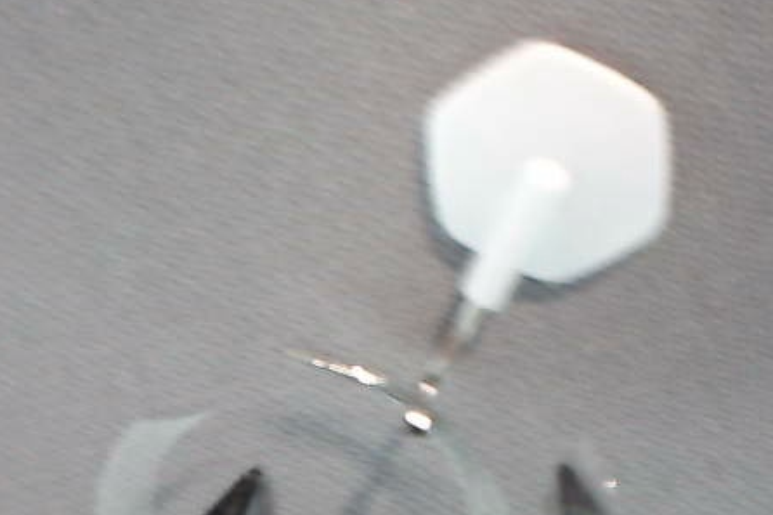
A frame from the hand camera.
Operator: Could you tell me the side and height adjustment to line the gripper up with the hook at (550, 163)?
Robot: right: 0.016 meters, then up: 0.028 meters
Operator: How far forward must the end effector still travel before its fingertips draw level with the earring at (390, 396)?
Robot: 0.024 meters
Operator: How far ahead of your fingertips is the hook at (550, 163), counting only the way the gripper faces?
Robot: 0.027 meters
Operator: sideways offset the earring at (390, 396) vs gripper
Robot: left: 0.007 meters
